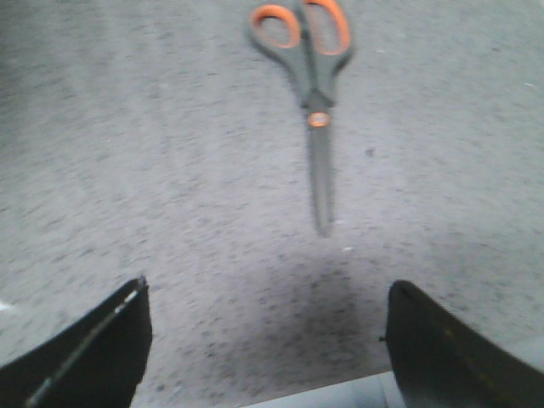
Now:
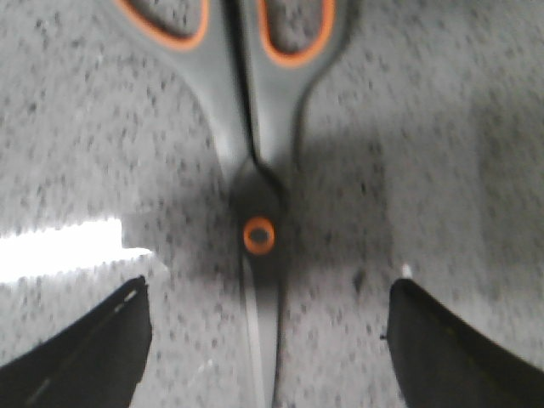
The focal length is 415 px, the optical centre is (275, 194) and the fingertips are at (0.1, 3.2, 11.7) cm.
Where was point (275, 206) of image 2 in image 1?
[326, 108]
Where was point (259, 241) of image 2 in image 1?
[319, 121]
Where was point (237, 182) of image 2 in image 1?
[309, 98]
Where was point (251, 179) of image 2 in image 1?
[315, 97]
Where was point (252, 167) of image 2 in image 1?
[316, 92]
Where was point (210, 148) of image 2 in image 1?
[294, 92]
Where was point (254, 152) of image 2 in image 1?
[317, 87]
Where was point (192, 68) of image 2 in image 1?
[288, 55]
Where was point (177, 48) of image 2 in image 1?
[282, 46]
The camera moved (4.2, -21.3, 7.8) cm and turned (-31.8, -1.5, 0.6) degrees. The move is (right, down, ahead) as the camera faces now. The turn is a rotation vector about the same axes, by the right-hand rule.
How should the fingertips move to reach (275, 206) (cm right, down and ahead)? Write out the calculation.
Same point in image 1: (326, 108)
Lens distortion: small
Without the rotation = (326, 108) rotated by (31.8, 1.5, -0.6) degrees = (355, -202)
Disparity in y = -202 - 206 = -408 px
Pixels from centre = -202 - 194 = -396 px
Depth = (focal length * move down - pixels from centre * move ahead) / disparity = (415 * (-21.3) - (-396) * 7.8) / (-408) = (-8839.5 - (-3088.8)) / (-408) = -5750.7 / (-408) = 14.1 cm
Right of the camera = (x - centre x) * depth / focal length = (275 - 275) * 14.1 / 415 = 0.0 cm
Down from the camera = (y - centre y) * depth / focal length = (206 - 194) * 14.1 / 415 = 0.4 cm
From the fingertips = (right, down, depth) - fingertips = (0.0, 0.4, 14.1) - (0.1, 3.2, 11.7) = (-0.1, -2.8, 2.4) cm
Between the fingers? no
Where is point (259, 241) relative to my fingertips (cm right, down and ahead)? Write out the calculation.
Same point in image 1: (319, 121)
Lens distortion: small
Without the rotation = (319, 121) rotated by (31.8, 1.5, -0.6) degrees = (344, -179)
Disparity in y = -179 - 241 = -420 px
Pixels from centre = -179 - 194 = -373 px
Depth = (focal length * move down - pixels from centre * move ahead) / disparity = (415 * (-21.3) - (-373) * 7.8) / (-420) = (-8839.5 - (-2909.4)) / (-420) = -5930.1 / (-420) = 14.1 cm
Right of the camera = (x - centre x) * depth / focal length = (259 - 275) * 14.1 / 415 = -0.5 cm
Down from the camera = (y - centre y) * depth / focal length = (241 - 194) * 14.1 / 415 = 1.6 cm
From the fingertips = (right, down, depth) - fingertips = (-0.5, 1.6, 14.1) - (0.1, 3.2, 11.7) = (-0.6, -1.6, 2.4) cm
Between the fingers? no
